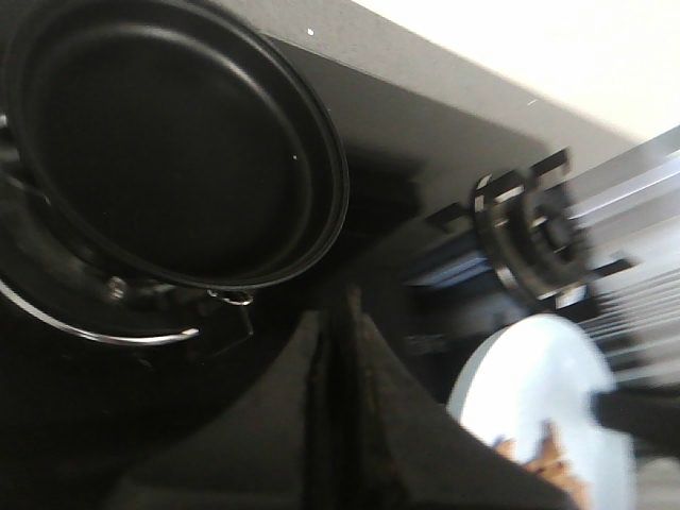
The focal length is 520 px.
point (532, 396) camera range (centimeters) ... 34.3
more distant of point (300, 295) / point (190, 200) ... point (300, 295)
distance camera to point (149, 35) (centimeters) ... 27.7
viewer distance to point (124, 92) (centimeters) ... 26.3
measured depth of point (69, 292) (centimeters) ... 25.1
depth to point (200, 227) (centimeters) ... 25.6
